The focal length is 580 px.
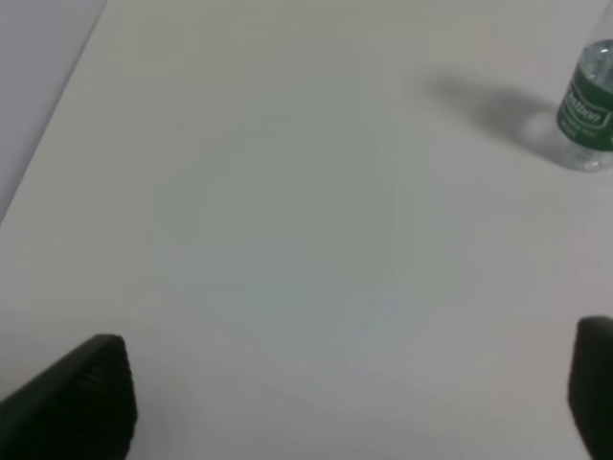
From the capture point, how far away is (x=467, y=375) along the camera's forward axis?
12.93 inches

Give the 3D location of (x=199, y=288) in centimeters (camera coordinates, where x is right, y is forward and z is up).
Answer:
(-6.8, 37.4, -4.1)

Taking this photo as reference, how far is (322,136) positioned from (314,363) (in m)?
0.193

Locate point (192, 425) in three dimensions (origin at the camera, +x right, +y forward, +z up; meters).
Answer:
(-0.061, 0.318, -0.108)

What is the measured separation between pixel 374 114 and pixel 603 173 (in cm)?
17.3

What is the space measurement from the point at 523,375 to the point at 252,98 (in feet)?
0.994

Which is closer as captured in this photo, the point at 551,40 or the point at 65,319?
the point at 65,319

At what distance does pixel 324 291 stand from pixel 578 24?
0.363 meters

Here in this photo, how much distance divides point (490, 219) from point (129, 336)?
0.810 feet

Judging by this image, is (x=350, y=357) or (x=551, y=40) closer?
(x=350, y=357)

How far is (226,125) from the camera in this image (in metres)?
0.474

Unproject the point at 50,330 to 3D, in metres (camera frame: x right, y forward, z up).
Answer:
(-0.156, 0.360, -0.064)

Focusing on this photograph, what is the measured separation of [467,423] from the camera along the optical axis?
12.25 inches

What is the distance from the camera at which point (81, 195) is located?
0.433 meters

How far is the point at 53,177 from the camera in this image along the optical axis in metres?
0.446

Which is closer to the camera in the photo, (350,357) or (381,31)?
(350,357)

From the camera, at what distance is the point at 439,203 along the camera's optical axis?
409mm

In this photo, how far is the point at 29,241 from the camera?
0.407 meters

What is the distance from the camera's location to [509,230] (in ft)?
1.283

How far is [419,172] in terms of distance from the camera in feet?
1.408

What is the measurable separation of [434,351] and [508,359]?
0.041 m
